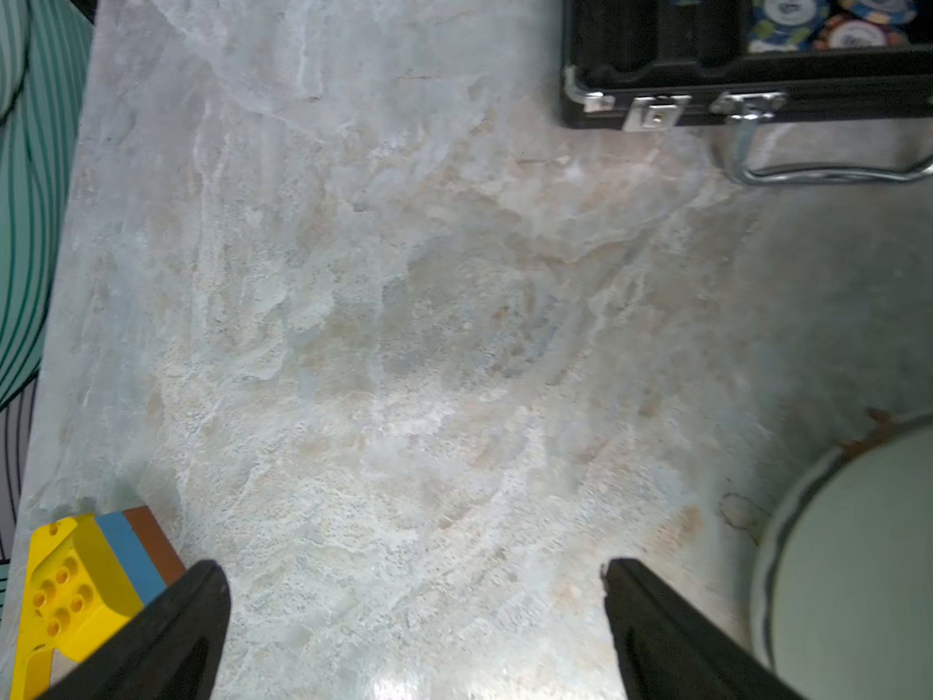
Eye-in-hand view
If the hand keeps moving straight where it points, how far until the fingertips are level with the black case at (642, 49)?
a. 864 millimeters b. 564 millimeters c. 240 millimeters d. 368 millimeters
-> c
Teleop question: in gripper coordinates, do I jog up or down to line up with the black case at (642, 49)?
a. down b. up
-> b
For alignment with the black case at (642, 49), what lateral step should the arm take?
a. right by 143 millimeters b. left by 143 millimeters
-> a
